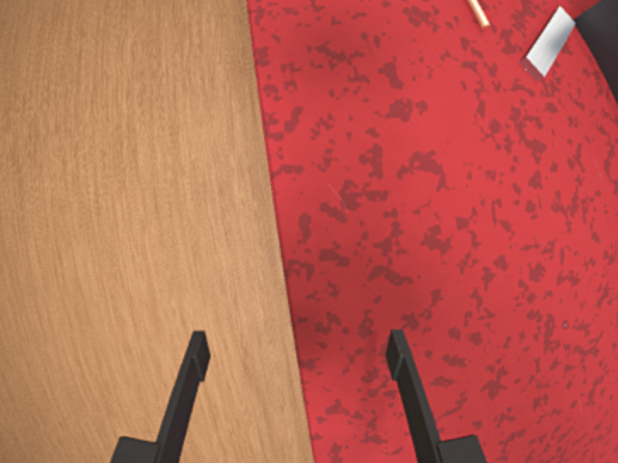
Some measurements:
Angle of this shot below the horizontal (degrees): 85
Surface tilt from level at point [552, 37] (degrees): 1
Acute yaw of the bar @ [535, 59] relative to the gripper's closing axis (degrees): 48
